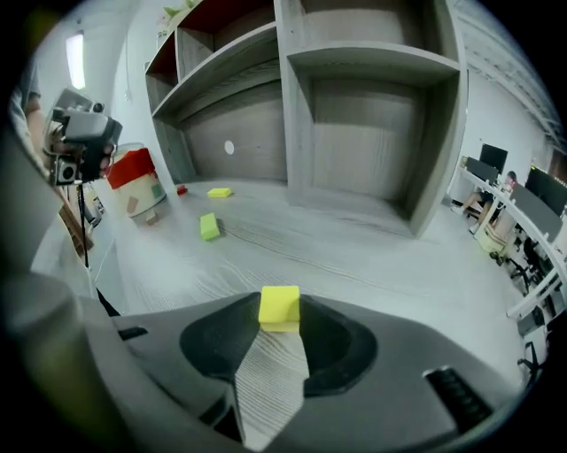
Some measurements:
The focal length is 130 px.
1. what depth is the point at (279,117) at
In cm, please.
29.1 cm.
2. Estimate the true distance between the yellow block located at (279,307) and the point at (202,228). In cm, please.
19.2 cm.
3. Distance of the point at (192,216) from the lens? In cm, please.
28.2 cm.
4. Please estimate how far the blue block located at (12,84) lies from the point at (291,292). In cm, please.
Blue block not found.
